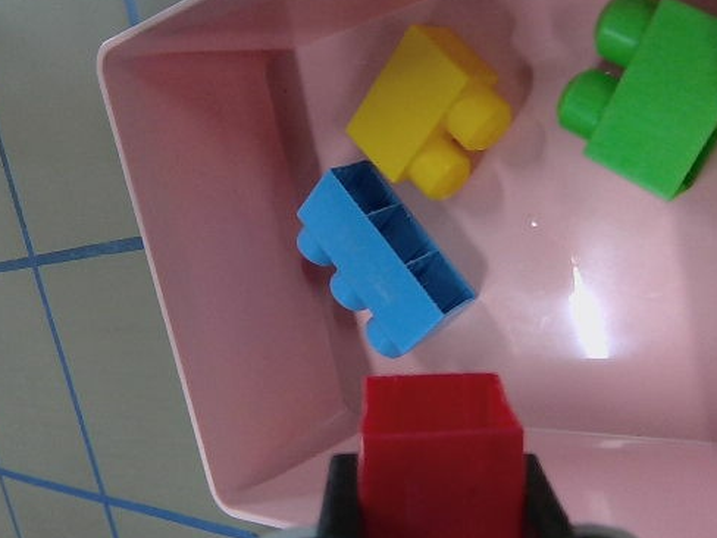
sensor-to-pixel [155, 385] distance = 0.567 m
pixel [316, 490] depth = 0.352 m
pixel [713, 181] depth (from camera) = 0.265 m
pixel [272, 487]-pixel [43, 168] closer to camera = pixel [272, 487]
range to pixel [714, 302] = 0.276 m
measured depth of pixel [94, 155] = 0.534 m
